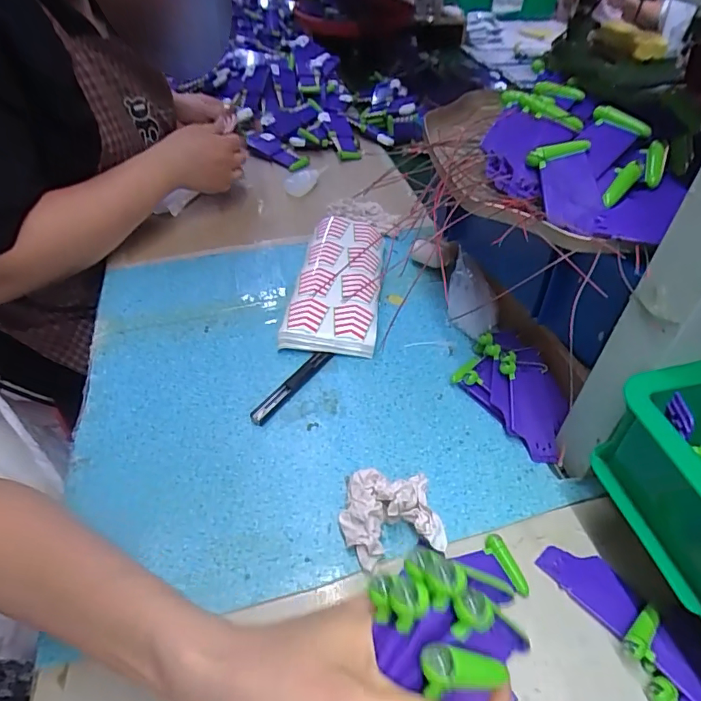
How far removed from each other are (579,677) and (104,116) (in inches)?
26.80

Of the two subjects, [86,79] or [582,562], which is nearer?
[582,562]

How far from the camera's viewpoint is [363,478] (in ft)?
1.24

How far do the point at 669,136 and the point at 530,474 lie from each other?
0.28m

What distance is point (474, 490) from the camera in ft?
1.32

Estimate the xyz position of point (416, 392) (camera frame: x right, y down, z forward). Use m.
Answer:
(0.064, 0.041, 0.473)

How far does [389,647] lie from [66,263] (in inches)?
24.56

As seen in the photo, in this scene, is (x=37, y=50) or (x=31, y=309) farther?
(x=31, y=309)

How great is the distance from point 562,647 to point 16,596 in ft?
1.09

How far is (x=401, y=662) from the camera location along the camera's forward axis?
0.593 feet

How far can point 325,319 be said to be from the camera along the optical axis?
506 mm

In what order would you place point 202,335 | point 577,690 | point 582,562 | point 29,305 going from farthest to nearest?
point 29,305, point 202,335, point 582,562, point 577,690

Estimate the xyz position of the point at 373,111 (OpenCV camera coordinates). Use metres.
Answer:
(0.043, -0.458, 0.936)

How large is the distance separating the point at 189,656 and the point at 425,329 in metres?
0.40

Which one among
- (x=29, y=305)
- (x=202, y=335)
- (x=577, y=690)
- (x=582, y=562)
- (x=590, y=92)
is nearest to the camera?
(x=577, y=690)

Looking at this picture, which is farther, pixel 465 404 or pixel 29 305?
pixel 29 305

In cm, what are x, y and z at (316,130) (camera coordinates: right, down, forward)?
(-5.7, -37.6, 83.1)

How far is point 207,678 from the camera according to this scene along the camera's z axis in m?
0.19

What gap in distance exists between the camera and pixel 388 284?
57.1 cm

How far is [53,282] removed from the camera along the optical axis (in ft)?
2.06

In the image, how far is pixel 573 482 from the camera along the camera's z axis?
0.40 meters

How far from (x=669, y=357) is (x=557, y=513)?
0.508ft

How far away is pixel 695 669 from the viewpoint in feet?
1.00
